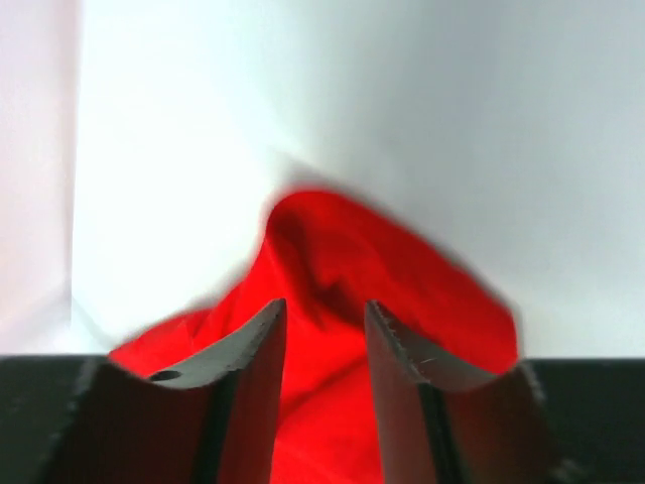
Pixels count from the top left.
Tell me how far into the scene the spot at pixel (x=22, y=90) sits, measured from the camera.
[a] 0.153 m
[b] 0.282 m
[b] 0.282 m
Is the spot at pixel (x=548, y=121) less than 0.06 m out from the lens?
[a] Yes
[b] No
[b] No
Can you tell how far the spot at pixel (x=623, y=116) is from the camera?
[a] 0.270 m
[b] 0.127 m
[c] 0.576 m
[b] 0.127 m
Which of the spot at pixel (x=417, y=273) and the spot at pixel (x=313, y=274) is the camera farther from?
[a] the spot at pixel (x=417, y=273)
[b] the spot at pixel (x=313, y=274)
[b] the spot at pixel (x=313, y=274)
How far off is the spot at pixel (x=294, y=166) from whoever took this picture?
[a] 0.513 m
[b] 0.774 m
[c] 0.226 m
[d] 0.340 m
[c] 0.226 m
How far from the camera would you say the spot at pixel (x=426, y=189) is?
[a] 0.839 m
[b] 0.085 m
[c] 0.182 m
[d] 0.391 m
[c] 0.182 m
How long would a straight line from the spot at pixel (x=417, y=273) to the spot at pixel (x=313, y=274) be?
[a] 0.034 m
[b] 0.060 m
[b] 0.060 m
